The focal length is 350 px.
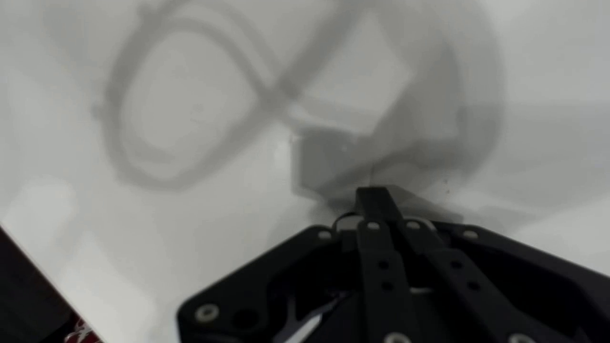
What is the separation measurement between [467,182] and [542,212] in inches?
1.59

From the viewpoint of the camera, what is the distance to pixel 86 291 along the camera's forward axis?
0.209 metres

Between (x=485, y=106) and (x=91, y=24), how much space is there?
18.6 centimetres

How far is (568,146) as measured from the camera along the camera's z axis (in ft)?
0.531

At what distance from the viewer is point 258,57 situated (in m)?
0.161

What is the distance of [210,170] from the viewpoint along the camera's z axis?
0.180 metres

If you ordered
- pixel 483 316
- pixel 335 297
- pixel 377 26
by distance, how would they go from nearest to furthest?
pixel 483 316 → pixel 335 297 → pixel 377 26

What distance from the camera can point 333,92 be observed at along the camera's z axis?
163 mm

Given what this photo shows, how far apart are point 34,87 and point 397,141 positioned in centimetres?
18.1

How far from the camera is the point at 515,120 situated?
160mm

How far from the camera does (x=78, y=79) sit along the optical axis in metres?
0.171

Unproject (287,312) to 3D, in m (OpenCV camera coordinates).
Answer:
(-0.006, 0.042, 0.104)

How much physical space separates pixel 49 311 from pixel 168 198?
1.319 metres

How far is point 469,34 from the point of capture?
0.495 ft

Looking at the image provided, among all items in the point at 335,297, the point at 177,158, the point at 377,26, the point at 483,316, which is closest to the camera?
the point at 483,316

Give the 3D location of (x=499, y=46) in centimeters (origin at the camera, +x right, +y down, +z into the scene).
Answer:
(8.3, -5.5, 15.1)

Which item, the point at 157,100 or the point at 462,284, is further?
the point at 157,100

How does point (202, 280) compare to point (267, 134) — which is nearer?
point (267, 134)

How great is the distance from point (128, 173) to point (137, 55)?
0.061 meters

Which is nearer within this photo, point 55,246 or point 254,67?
point 254,67

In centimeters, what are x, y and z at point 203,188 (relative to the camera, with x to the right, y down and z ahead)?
(-5.5, 0.8, 18.4)

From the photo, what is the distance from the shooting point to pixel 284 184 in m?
0.179

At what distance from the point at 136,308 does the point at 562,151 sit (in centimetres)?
24.4
